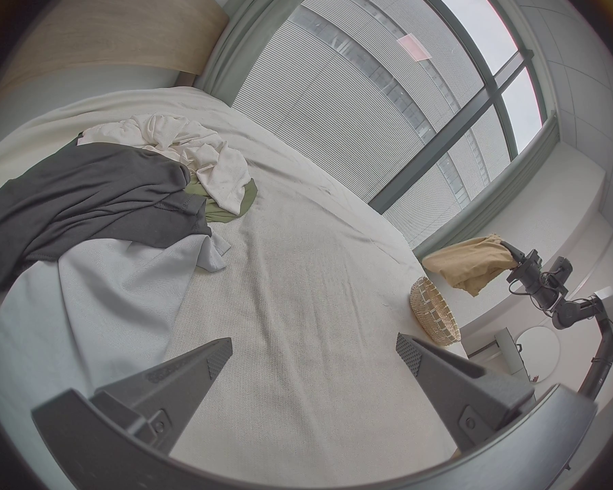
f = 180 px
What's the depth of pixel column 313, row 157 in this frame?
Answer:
Approx. 117.6 cm.
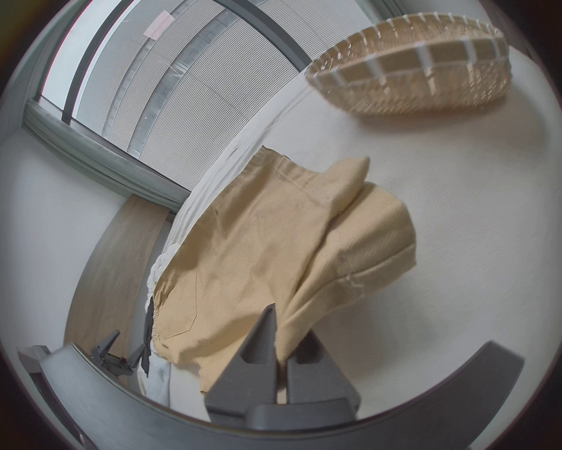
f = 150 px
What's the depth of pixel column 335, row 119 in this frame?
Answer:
Approx. 18.4 cm.
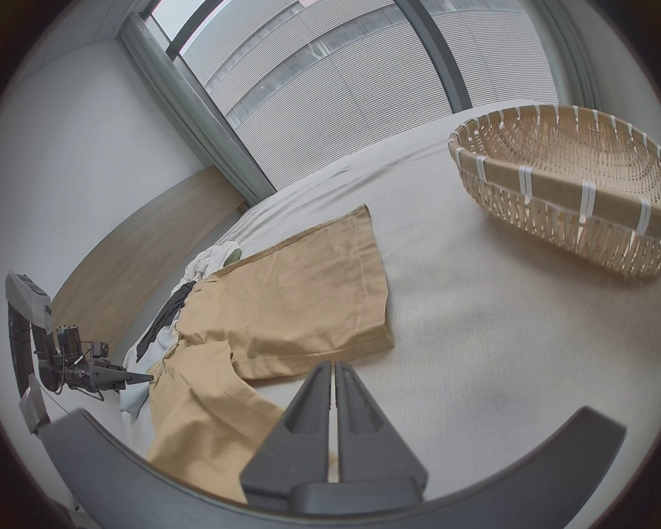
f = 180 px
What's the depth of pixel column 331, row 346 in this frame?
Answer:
Approx. 12.5 cm.
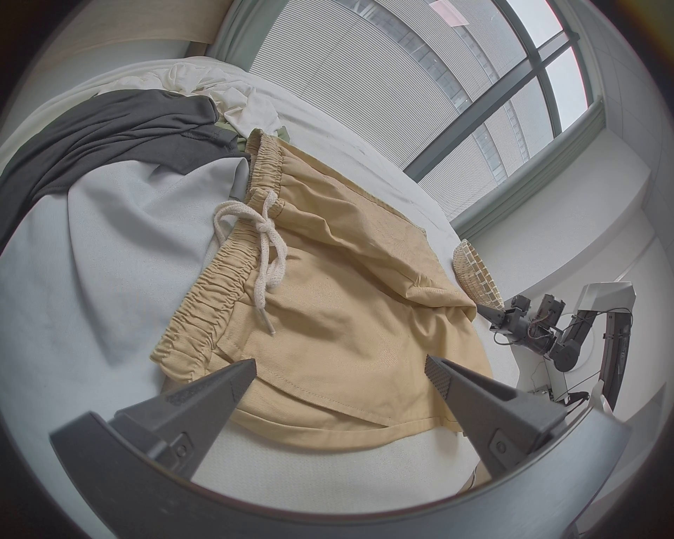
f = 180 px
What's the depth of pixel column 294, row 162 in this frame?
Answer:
Approx. 18.0 cm.
